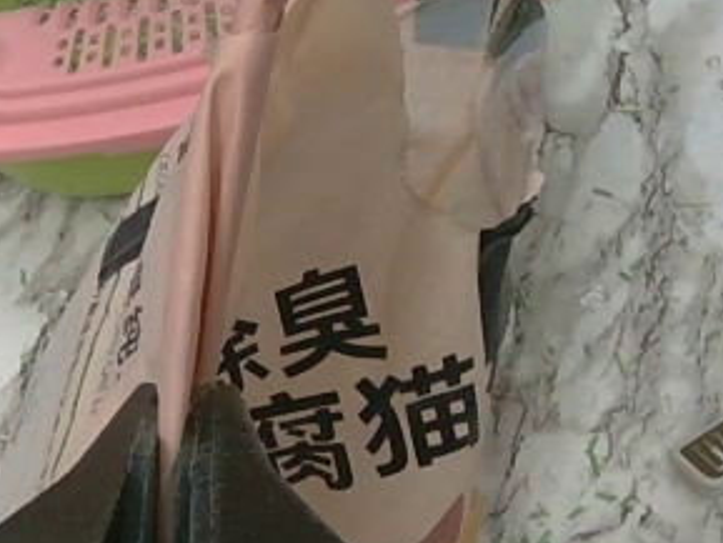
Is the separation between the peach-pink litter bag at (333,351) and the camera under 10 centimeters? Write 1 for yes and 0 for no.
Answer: 0
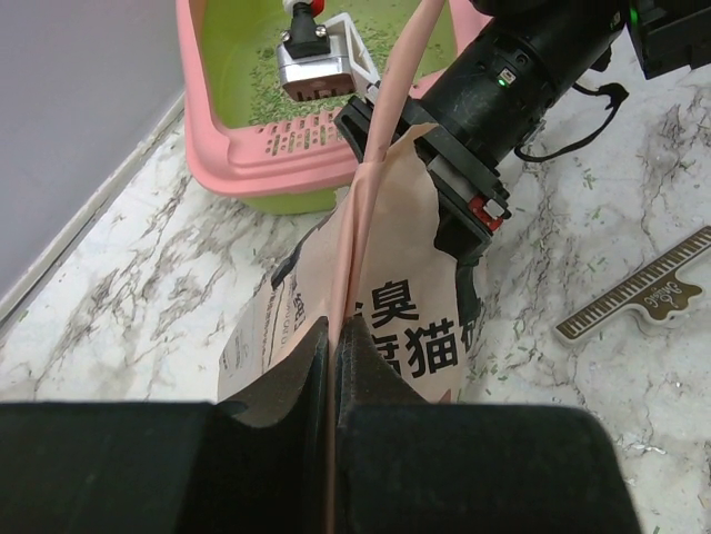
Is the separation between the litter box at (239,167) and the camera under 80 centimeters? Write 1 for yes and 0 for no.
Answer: 1
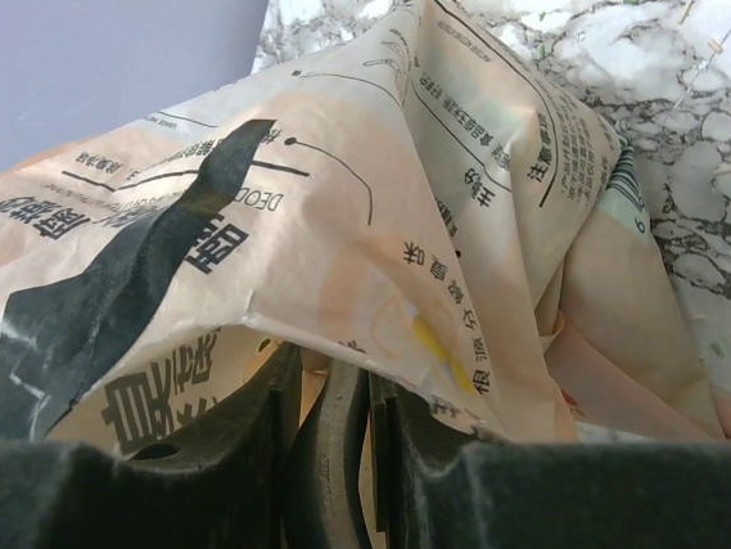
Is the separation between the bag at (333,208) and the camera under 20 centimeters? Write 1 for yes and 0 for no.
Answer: 1
